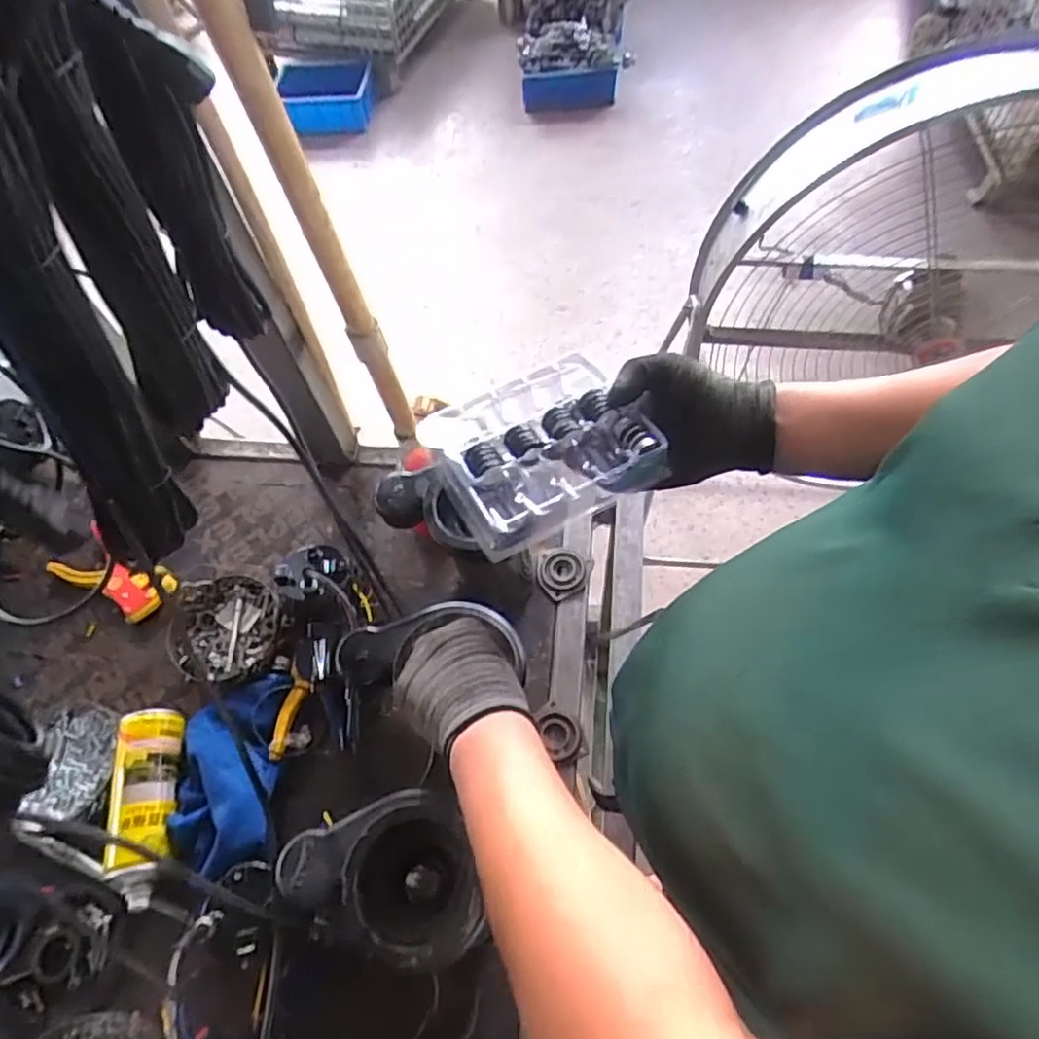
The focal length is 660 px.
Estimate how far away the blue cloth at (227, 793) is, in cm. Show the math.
Edges: (247, 683), (215, 880)
Physical size ≈ 21.1 cm
Size in the image = sqrt((247 - 215)^2 + (880 - 683)^2) = 200 px
Depth = focal length * physical size / size in the image = 660 * 21.1 / 200 = 69.6 cm
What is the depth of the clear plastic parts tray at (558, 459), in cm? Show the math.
Edges: (453, 508), (644, 415)
Physical size ≈ 17.4 cm
Size in the image = sqrt((644 - 453)^2 + (508 - 415)^2) = 212 px
Depth = focal length * physical size / size in the image = 660 * 17.4 / 212 = 54.2 cm
